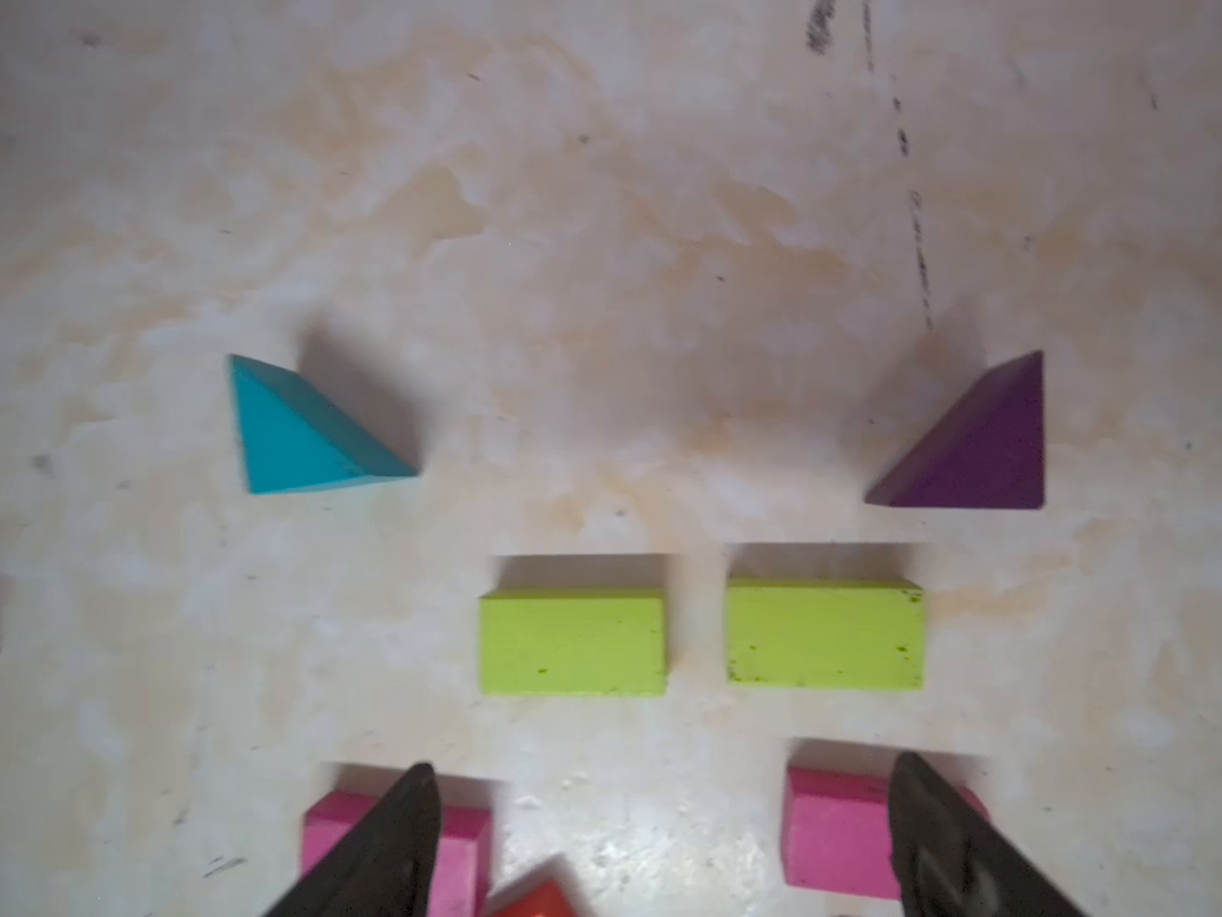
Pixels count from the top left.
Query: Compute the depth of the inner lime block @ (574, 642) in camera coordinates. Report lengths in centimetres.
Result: 18
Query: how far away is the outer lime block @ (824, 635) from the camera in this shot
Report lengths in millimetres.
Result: 171
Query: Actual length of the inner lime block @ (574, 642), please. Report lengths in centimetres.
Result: 6
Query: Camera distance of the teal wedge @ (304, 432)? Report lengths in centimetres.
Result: 17
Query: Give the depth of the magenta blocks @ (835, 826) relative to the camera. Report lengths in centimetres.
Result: 17
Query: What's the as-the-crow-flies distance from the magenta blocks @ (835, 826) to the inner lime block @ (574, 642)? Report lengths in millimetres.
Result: 96
